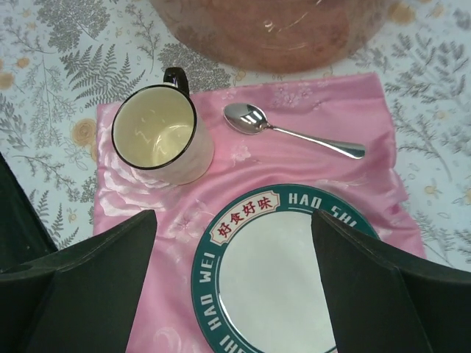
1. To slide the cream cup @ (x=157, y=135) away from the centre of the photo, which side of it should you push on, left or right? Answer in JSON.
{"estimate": "right"}
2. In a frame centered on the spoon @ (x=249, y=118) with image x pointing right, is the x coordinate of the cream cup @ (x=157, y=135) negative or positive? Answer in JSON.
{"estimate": "negative"}
